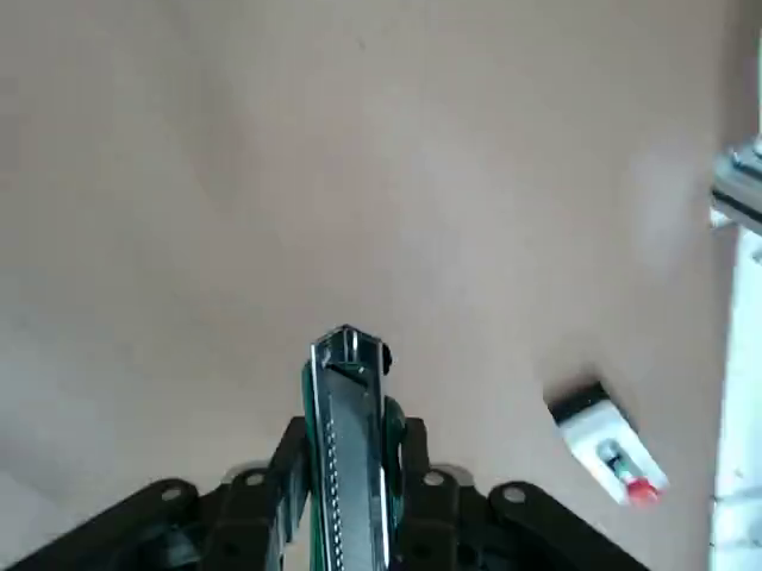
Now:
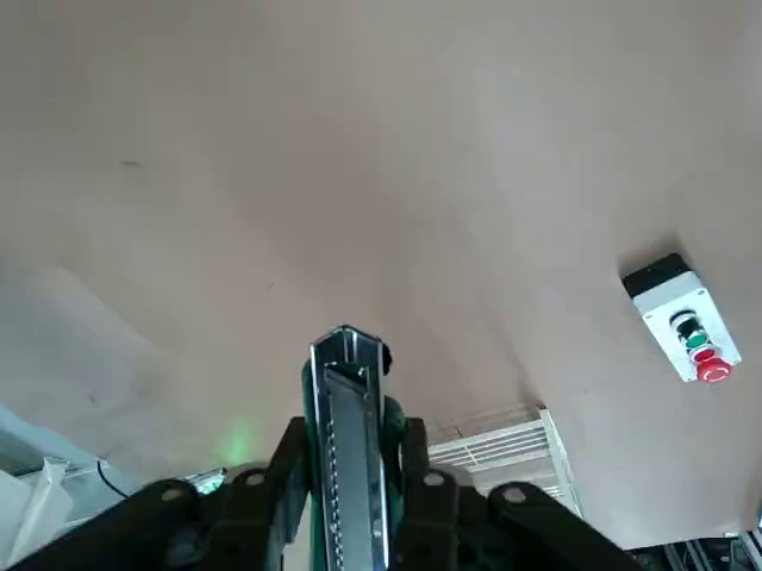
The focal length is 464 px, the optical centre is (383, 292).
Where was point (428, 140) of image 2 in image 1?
[348, 288]
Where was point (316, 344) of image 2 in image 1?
moved
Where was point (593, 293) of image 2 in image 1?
[523, 418]
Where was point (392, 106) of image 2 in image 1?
[310, 258]
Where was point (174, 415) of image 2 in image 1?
hidden
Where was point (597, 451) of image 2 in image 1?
hidden
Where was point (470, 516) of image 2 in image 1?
on the gripper
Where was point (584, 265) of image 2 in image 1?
[511, 395]
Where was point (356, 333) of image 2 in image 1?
moved
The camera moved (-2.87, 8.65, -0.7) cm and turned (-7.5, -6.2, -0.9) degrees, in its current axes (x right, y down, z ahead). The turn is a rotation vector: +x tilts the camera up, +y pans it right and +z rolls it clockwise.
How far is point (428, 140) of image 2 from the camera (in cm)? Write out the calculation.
Match in image 1: (348, 288)
Lens distortion: small
With the camera's turn undone = (348, 288) rotated by (7.5, 6.2, 0.9) degrees = (399, 227)
Parallax in y = 227 - 140 = 87 px
Pixels from centre = 227 - 292 = -65 px
Depth = (focal length × move down - pixels from centre × move ahead) / parallax = (464 × 8.65 - (-65) × (-0.7)) / 87 = (4013.6 - 45.5) / 87 = 3968.1 / 87 = 45.6 cm
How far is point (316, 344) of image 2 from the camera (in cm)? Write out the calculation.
Match in image 1: it moved, so can't triangulate
Estimated depth ≈ 14.0 cm
